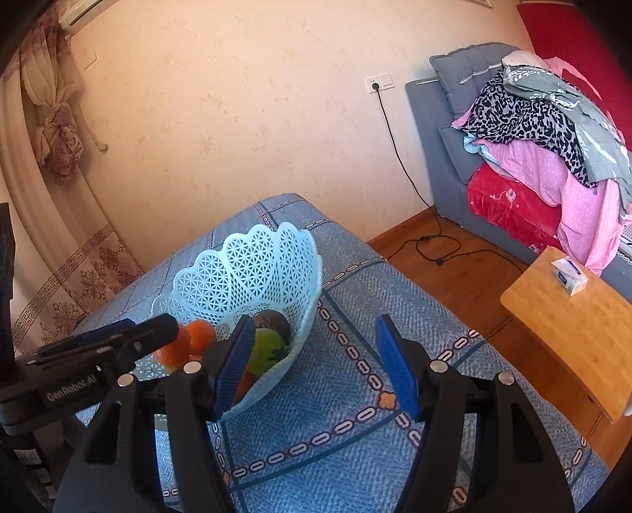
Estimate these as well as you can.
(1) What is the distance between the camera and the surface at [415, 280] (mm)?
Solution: 1147
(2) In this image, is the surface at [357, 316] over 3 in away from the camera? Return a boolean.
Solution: true
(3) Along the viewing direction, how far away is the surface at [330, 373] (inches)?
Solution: 6.1
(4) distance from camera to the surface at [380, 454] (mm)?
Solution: 99
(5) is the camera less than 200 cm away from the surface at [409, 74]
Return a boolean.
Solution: true
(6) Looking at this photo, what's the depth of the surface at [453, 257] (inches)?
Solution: 44.9
